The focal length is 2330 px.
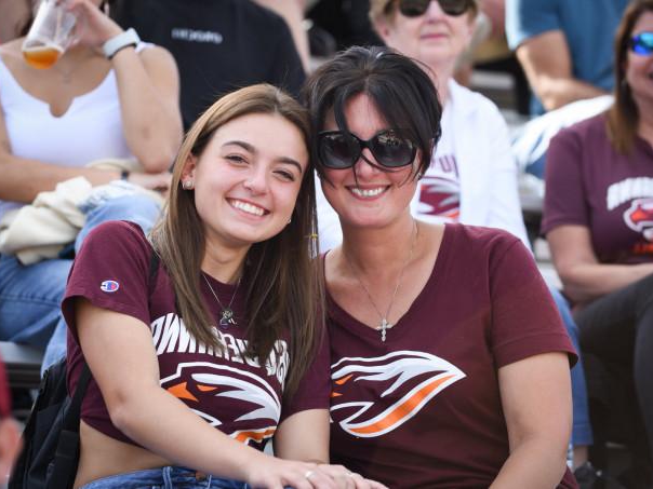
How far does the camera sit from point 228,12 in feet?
30.4

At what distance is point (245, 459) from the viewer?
4.59 meters

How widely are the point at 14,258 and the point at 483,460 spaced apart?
2.34m

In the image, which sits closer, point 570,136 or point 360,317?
point 360,317

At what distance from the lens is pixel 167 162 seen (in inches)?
298

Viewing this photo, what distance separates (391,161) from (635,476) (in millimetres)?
2573

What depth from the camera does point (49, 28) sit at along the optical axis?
24.4 feet

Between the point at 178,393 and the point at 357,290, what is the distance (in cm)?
85

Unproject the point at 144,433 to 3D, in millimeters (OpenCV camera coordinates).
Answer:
(-367, 381, 4697)

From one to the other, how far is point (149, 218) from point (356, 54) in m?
1.22

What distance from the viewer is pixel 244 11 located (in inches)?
366

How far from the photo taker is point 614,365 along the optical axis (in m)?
7.92

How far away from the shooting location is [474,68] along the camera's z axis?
14941 mm

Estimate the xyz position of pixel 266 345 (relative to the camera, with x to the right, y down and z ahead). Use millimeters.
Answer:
(-135, 229, 5262)

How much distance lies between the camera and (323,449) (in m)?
5.23

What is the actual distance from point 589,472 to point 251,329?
1.77 metres

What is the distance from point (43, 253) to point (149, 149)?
0.62 metres

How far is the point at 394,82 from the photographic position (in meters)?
5.52

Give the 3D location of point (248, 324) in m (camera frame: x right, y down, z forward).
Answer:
(-0.18, 0.18, 5.34)

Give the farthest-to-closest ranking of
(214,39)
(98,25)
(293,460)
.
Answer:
(214,39), (98,25), (293,460)

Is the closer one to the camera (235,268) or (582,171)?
(235,268)

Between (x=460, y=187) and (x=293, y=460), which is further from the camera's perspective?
(x=460, y=187)

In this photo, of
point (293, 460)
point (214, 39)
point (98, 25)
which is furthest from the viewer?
point (214, 39)
